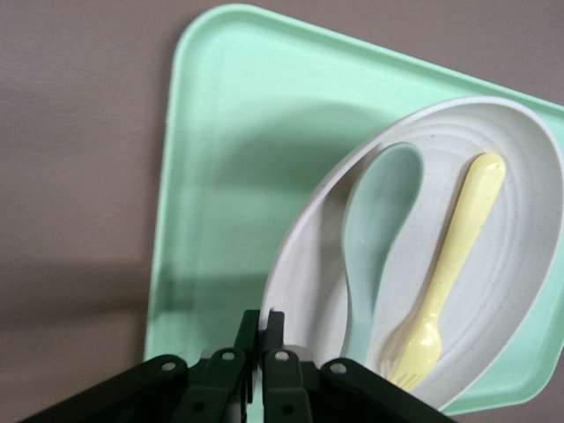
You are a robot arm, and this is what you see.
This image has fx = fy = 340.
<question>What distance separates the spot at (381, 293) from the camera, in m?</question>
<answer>0.188 m</answer>
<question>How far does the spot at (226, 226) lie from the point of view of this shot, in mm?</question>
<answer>192 mm</answer>
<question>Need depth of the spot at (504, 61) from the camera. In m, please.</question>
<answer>0.232 m</answer>
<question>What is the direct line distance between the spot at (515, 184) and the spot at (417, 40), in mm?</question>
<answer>103 mm</answer>
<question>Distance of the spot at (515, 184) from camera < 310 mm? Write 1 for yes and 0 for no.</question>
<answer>1</answer>
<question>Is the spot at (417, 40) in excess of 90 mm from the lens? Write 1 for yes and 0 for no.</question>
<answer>1</answer>
